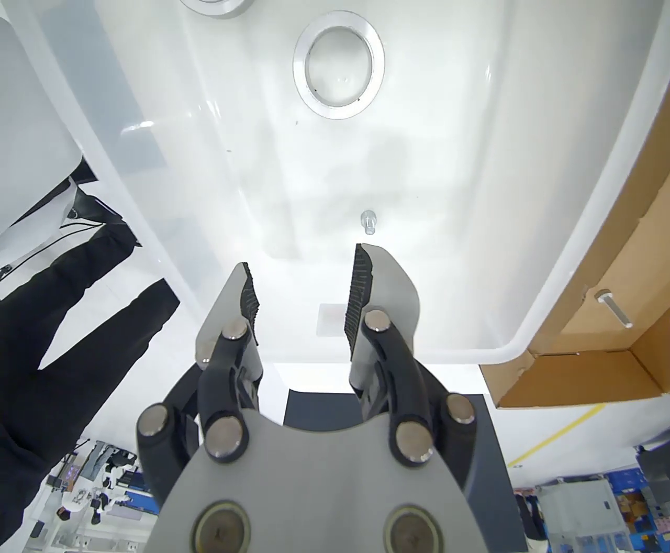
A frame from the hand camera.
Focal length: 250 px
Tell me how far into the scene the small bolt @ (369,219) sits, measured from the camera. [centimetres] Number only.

20.2

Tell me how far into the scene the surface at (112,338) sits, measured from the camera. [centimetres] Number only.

70.0

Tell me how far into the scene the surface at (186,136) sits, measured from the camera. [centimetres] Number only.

17.4

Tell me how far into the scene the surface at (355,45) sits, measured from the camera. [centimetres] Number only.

13.5

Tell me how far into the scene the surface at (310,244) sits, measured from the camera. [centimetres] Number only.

22.8

